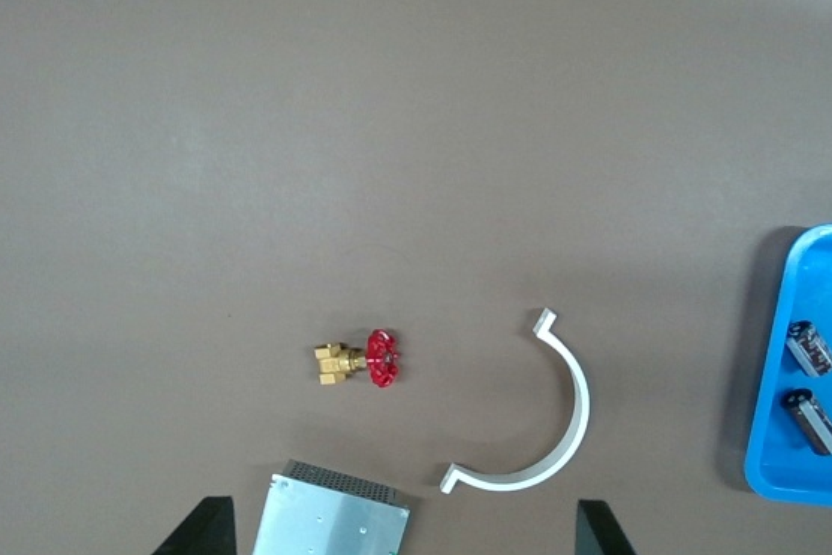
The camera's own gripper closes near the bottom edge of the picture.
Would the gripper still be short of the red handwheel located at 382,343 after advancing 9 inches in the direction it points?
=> Yes
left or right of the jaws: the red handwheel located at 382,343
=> left
